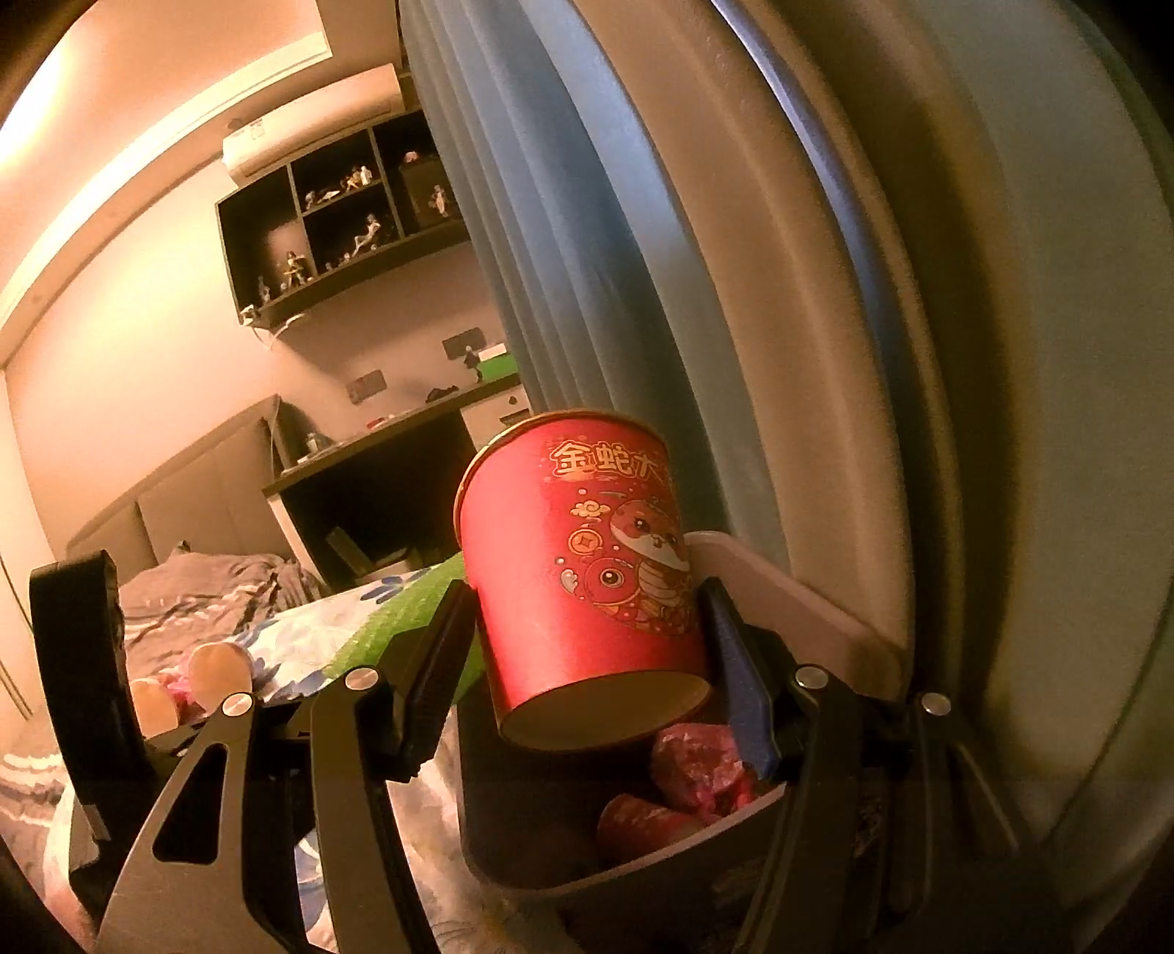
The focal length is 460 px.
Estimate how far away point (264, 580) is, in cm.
120.1
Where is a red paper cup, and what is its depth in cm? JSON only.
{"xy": [580, 588], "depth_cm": 9.7}
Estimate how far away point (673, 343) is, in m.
0.581
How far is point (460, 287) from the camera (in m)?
1.751
